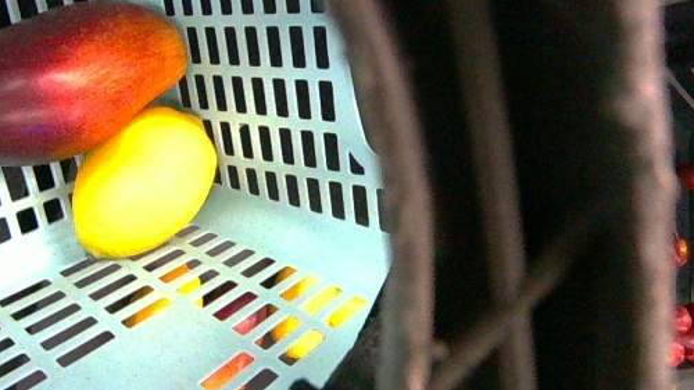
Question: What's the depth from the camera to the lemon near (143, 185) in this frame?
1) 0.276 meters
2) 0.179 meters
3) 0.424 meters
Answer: 1)

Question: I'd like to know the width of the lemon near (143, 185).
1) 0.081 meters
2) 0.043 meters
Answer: 1)

